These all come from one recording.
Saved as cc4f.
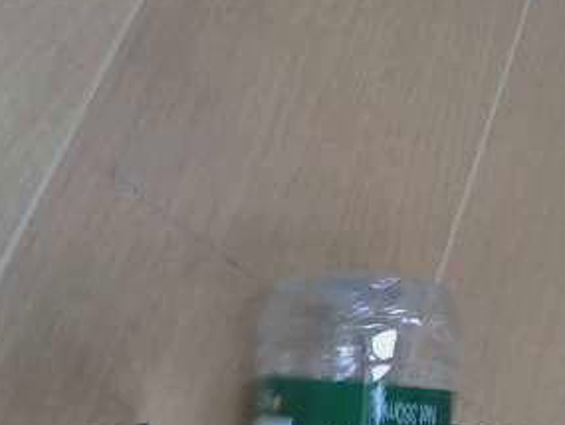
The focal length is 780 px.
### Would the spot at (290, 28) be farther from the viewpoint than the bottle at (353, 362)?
yes

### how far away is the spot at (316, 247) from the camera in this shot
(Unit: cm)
26.9 centimeters.

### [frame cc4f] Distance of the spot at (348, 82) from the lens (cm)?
That's 28.7 centimeters.

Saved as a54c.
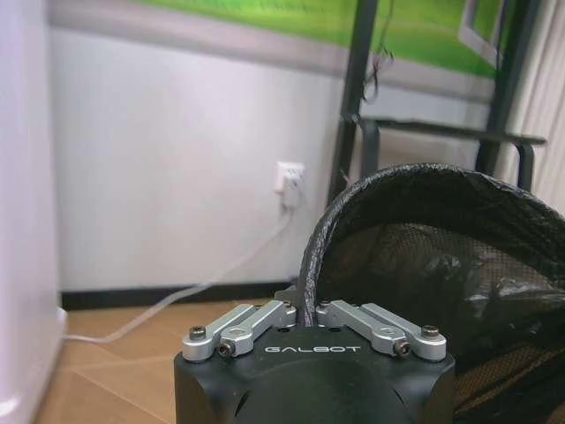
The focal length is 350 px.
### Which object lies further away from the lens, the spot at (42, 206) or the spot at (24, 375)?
The spot at (42, 206).

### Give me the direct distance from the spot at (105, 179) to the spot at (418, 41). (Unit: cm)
Best guess: 98.3 centimeters.

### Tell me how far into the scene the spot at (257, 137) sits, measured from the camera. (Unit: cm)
Depth: 96.6 centimeters.

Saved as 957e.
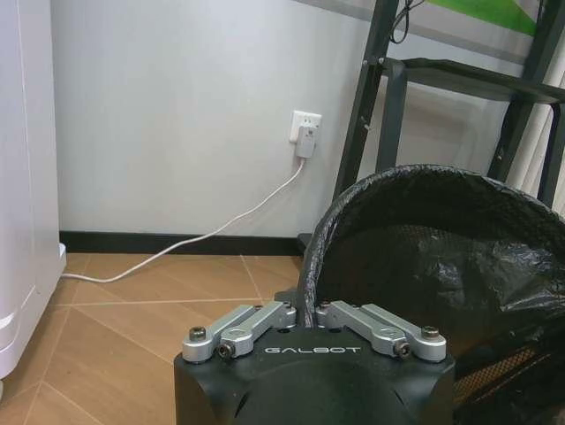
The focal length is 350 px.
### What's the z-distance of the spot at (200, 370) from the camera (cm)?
About 12.8 centimeters from the camera.

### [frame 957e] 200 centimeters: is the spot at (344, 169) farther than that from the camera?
no

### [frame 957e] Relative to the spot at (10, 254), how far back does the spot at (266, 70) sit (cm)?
The spot at (266, 70) is farther by 45.5 centimeters.

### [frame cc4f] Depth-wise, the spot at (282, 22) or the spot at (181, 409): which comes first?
The spot at (181, 409) is the nearer one.

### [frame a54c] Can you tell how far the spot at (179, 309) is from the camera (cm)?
99.5 centimeters, roughly.

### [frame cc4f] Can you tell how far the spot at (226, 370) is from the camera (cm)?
24.5 centimeters from the camera.

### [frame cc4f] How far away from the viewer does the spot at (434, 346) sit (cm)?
The spot at (434, 346) sits about 21.9 centimeters away.

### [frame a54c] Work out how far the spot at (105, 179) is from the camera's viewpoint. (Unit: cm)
The camera is 86.3 centimeters from the spot at (105, 179).

